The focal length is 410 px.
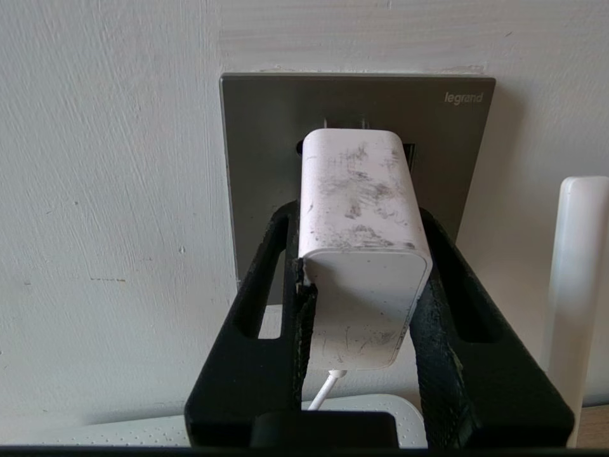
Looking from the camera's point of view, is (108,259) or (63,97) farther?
(108,259)

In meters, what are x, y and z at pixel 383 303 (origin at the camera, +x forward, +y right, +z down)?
(0.102, 0.020, 0.019)

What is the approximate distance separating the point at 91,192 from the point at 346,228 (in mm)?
103

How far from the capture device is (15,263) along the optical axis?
6.38 inches

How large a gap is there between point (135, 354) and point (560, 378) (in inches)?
6.84

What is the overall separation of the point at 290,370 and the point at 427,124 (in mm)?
99

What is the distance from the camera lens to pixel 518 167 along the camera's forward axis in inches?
6.33

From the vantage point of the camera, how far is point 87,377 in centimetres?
19.8

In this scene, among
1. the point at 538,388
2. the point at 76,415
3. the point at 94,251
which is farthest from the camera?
the point at 76,415

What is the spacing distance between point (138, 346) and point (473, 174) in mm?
165

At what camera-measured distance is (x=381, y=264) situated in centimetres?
9.2

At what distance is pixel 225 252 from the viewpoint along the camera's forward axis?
16.8 cm

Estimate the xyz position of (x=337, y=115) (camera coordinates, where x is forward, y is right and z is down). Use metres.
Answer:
(0.134, 0.011, -0.036)

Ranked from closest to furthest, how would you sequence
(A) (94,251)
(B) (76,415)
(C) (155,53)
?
(C) (155,53) < (A) (94,251) < (B) (76,415)

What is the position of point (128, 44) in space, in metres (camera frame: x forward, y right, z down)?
(0.126, -0.053, -0.056)

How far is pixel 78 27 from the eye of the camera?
123mm

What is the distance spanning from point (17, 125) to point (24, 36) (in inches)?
1.11

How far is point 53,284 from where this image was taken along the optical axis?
16.9cm

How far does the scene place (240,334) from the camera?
0.079 meters

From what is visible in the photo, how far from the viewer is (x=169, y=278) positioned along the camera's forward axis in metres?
0.173

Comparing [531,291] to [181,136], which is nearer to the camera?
[181,136]

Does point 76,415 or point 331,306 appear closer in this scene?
point 331,306

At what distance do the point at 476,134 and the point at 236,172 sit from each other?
8.4 cm
